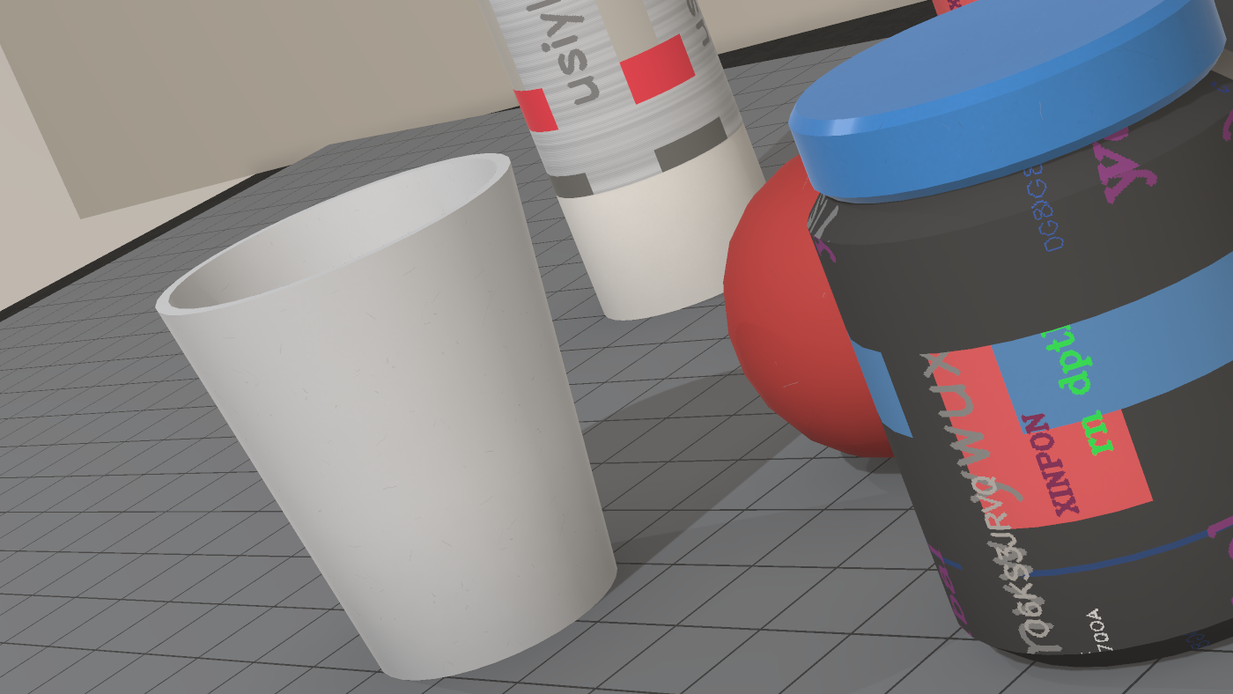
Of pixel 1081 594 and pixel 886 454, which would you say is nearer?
pixel 1081 594

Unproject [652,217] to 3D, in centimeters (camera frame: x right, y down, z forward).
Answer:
(1.0, -3.7, 74.4)

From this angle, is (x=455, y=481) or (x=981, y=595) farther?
(x=455, y=481)

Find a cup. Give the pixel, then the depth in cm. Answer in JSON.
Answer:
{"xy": [409, 411], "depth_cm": 52.1}

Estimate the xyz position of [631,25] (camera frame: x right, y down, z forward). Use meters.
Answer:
(0.004, -0.091, 0.730)

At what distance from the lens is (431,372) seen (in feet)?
1.705

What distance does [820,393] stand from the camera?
535mm

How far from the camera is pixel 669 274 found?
0.749 metres

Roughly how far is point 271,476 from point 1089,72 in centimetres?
21.5

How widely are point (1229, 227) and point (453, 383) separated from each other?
0.175 metres

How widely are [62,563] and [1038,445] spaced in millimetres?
407

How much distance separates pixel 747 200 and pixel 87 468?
0.806 ft

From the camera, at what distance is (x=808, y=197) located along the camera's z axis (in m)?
0.536

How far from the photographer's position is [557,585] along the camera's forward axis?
54.4 centimetres

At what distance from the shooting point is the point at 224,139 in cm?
578.1

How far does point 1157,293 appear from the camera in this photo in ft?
1.331

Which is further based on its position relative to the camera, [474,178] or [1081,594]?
[474,178]

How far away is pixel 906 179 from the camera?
1.346ft
